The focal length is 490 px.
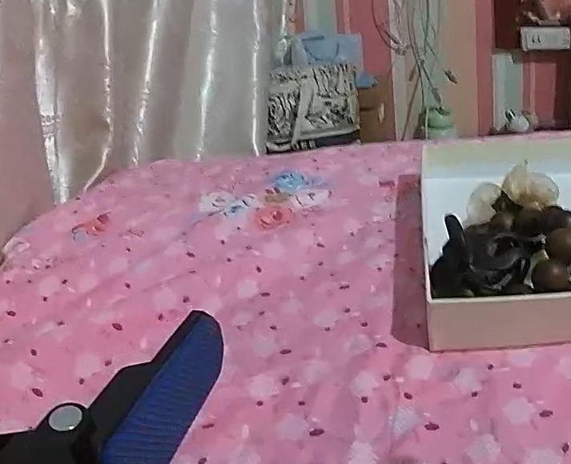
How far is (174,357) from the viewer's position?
0.10m

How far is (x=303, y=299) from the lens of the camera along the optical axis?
308 mm

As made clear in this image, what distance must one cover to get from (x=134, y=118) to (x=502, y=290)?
0.58 m

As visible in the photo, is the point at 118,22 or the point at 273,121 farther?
the point at 273,121

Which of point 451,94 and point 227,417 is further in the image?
point 451,94

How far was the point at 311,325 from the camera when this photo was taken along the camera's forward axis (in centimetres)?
28.4

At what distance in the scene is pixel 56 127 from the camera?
522 mm

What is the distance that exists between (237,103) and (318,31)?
0.62 meters

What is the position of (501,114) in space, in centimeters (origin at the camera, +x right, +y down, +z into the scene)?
(61.3, -33.6, 129.2)

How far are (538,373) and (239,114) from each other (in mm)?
714

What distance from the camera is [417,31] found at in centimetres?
125.7

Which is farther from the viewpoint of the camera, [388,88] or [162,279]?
[388,88]

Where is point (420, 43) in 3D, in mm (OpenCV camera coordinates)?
(360, -525, 1268)

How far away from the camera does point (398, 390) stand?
0.744 ft

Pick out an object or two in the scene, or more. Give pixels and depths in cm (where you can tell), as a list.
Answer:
- dark wooden bead bracelet (556, 234)
- bedspread (263, 308): 30.5 cm

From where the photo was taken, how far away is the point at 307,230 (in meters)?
0.38

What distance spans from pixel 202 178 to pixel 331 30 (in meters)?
0.96

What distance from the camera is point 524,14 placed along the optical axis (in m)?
1.16
